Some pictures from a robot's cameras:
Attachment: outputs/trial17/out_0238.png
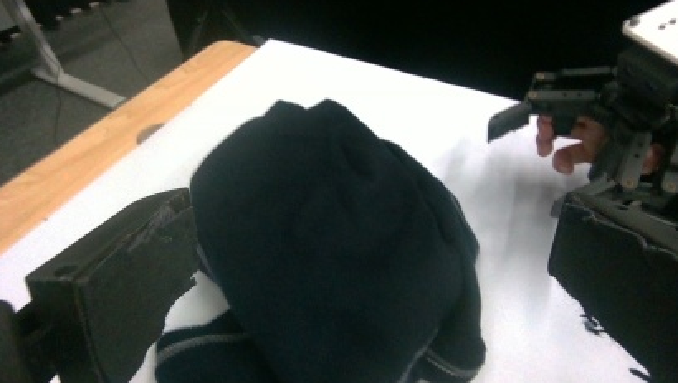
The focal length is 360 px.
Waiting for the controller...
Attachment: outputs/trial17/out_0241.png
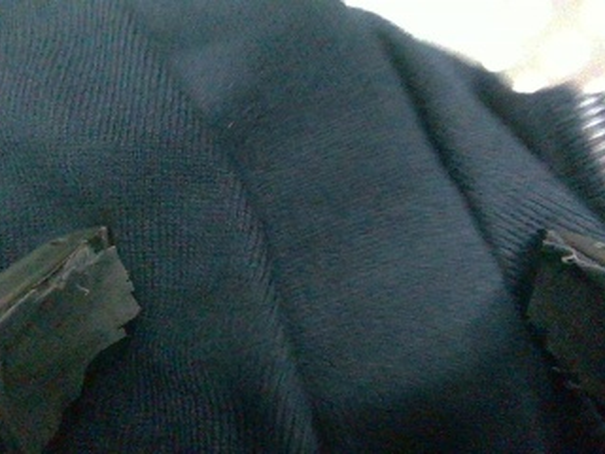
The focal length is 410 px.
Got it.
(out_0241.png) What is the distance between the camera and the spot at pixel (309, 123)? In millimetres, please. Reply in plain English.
Depth: 99 millimetres.
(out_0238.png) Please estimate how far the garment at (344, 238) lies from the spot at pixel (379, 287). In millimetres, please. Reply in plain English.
My estimate is 40 millimetres.
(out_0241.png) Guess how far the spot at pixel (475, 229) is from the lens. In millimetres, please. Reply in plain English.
About 95 millimetres from the camera.
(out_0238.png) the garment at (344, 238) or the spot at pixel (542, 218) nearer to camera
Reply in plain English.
The garment at (344, 238), it seems.
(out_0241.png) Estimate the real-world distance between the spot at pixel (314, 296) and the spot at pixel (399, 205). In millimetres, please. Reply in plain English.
Looks like 29 millimetres.
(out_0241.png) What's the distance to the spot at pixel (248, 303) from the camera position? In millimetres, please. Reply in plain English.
It's 91 millimetres away.
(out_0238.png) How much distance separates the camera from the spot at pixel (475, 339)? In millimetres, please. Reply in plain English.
That's 232 millimetres.
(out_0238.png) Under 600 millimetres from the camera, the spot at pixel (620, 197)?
Yes
